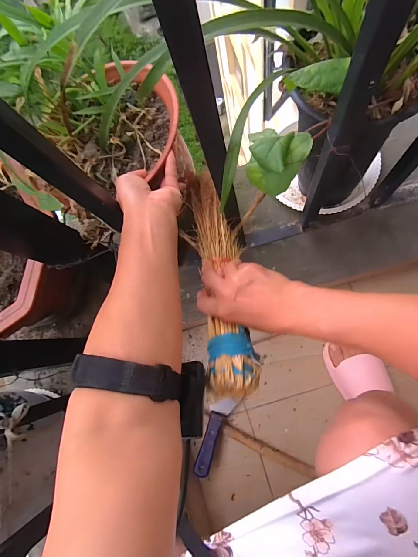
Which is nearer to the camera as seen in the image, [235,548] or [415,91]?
[415,91]

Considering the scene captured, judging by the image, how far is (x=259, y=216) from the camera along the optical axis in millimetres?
580

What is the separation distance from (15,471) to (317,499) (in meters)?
0.36

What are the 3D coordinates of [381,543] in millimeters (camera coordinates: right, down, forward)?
(140, 214, 225)

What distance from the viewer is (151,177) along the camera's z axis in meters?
0.38

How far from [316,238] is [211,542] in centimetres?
48.4

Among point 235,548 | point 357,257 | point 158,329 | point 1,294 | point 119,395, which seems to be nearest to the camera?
point 119,395

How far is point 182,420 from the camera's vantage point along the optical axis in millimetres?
258

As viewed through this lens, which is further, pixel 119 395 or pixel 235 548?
pixel 235 548

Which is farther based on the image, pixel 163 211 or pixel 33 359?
pixel 33 359

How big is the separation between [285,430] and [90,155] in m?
0.61

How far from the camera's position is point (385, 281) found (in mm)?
626

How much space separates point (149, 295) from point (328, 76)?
25.0 centimetres

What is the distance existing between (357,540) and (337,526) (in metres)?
0.02

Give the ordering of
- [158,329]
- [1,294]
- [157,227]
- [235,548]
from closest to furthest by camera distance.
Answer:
[158,329], [157,227], [235,548], [1,294]

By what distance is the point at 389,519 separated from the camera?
8.70 inches

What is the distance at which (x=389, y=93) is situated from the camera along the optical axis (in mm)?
320

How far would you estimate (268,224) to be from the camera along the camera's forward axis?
0.57m

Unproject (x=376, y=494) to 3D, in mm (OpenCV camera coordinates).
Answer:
(136, 175, 227)

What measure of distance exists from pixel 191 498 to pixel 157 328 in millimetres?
542

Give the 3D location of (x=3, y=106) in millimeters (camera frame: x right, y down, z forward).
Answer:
(-125, -105, 203)

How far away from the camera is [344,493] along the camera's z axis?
244 mm

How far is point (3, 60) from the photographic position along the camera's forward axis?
390mm
